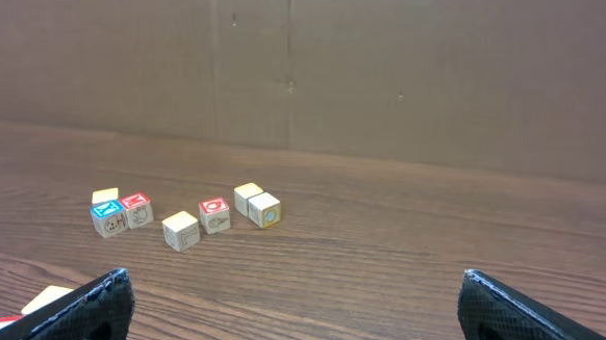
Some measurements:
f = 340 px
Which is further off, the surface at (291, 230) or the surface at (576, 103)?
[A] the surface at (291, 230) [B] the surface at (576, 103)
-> B
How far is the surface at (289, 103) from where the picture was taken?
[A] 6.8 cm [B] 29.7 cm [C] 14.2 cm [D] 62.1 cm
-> D
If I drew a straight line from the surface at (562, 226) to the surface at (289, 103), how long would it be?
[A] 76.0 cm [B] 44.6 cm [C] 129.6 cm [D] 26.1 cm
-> B
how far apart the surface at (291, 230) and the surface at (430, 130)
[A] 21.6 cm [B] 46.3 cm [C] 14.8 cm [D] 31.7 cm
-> D
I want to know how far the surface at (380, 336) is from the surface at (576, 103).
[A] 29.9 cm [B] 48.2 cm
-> B
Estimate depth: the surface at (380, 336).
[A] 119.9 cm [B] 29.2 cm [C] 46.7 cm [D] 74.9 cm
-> B
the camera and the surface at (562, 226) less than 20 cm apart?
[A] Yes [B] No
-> B
